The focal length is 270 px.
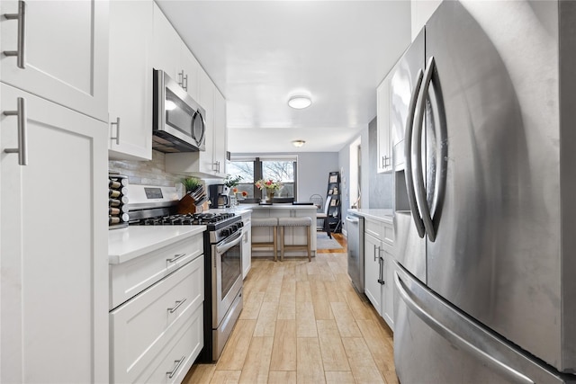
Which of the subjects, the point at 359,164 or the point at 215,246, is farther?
the point at 359,164

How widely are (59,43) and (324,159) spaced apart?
26.5ft

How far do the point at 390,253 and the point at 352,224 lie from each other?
1.01 metres

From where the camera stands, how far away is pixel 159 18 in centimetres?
175

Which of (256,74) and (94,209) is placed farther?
(256,74)

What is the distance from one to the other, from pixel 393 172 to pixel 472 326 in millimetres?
892

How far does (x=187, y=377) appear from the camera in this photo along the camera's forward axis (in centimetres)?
158

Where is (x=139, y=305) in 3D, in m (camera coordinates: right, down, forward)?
(-0.56, 0.43, 1.03)

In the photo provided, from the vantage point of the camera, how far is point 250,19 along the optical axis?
5.96ft

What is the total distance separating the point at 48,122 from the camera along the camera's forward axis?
0.64 m

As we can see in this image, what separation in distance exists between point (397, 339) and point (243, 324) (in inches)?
53.3

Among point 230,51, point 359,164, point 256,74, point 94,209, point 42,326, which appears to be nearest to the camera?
point 42,326

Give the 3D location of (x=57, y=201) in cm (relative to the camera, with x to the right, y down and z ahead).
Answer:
(-56, 2, 66)

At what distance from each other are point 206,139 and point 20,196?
2.15 meters

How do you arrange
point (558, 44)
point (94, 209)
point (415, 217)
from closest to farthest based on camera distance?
1. point (558, 44)
2. point (94, 209)
3. point (415, 217)

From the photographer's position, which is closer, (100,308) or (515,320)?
(515,320)

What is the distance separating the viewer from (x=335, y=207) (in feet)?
25.7

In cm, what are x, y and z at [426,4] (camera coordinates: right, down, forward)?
(62, -84, 121)

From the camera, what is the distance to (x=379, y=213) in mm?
2688

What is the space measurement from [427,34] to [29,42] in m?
1.13

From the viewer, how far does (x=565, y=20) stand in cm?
49

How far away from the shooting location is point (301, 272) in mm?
3779

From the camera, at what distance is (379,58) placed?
2352 millimetres
